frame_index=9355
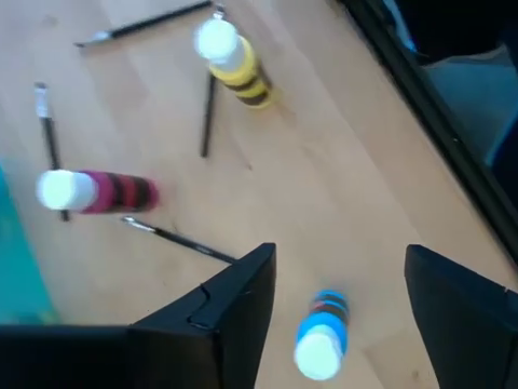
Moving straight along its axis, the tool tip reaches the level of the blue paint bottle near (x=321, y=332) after 7.5 cm.
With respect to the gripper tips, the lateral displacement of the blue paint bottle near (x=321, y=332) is 0.2 cm left.
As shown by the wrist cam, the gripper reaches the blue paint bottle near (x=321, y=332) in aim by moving down.
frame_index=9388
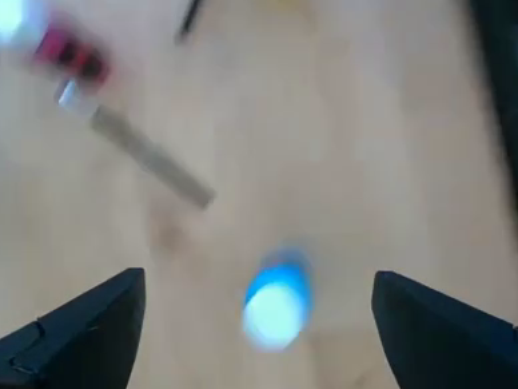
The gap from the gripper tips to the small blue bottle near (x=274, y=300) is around 9.5 cm.
